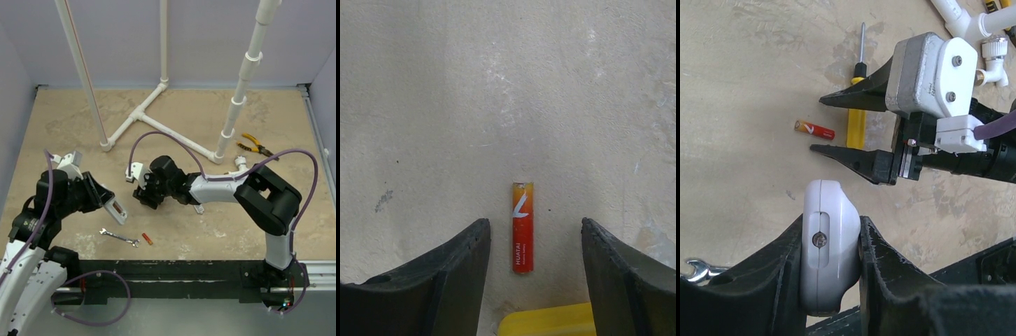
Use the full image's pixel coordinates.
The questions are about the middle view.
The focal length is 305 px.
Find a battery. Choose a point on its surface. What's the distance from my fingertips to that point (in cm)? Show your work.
Where the fingertips would meet: pixel (534, 226), depth ≈ 14.8 cm
Battery: pixel (522, 227), depth ≈ 14.6 cm
Ahead = object depth - fingertip depth = 14.6 - 14.8 = -0.2 cm
Right of the fingertips ≈ -0.6 cm
Down from the fingertips ≈ 0.0 cm
Straight-line distance = sqrt(ahead^2 + right^2 + down^2) = sqrt((-0.2)^2 + (-0.6)^2 + 0.0^2) = 0.6 cm
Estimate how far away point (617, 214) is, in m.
0.158
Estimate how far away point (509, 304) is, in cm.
15.2
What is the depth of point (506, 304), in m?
0.152
